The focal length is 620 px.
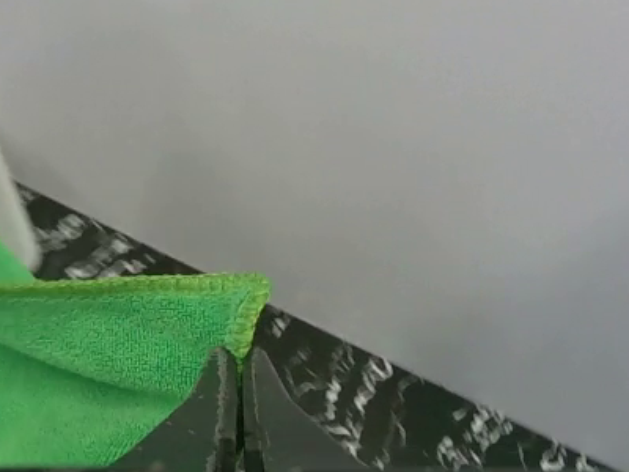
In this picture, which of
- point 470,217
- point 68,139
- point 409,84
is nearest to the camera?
point 409,84

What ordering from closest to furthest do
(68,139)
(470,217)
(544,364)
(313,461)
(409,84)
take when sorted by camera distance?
(313,461) → (409,84) → (470,217) → (544,364) → (68,139)

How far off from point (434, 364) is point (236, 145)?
348 millimetres

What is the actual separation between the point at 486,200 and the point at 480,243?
0.049m

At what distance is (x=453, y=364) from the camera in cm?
73.8

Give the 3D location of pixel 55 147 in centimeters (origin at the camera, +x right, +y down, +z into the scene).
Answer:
(-34.5, -11.9, 79.9)

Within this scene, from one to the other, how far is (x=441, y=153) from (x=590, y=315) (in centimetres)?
22.3

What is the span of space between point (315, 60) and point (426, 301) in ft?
0.950

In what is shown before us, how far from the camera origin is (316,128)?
0.640m

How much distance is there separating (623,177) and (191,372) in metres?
0.507

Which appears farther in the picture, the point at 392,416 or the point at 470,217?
the point at 392,416

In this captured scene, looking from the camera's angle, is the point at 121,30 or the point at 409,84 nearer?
the point at 409,84

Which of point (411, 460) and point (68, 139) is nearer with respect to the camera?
point (411, 460)

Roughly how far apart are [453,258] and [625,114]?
20.8 cm

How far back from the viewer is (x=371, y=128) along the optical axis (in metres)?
0.619

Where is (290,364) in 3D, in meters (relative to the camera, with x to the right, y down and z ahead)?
(-0.030, 0.153, 0.729)

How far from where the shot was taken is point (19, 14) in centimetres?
70.2

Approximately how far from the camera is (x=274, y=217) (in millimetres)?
724

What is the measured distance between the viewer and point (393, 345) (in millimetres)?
759

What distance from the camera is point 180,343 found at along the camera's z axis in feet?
0.507

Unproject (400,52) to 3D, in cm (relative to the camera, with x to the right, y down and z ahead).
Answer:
(7.4, -16.2, 57.1)

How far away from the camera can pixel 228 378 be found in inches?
4.66

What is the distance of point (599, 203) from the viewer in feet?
1.893
